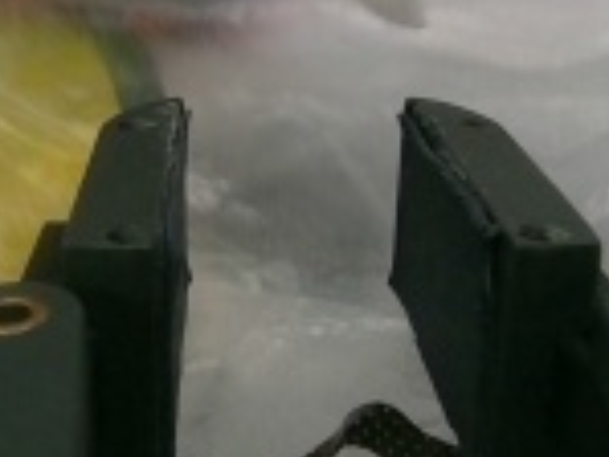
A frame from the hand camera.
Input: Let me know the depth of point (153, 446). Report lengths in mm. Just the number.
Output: 74
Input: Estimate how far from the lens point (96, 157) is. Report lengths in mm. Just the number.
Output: 87
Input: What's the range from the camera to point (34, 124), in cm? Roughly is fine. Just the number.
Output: 12
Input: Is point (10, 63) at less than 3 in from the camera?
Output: no
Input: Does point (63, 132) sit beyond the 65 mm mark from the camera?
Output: yes
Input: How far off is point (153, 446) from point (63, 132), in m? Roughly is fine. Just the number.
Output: 0.06
